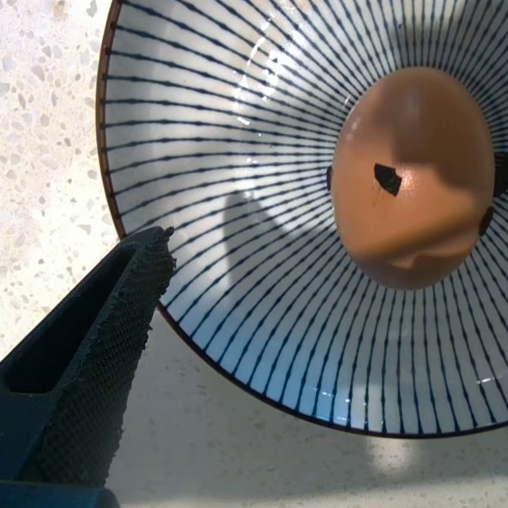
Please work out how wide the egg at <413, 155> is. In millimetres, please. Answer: 41mm
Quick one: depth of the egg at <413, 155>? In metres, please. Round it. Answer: 0.12m
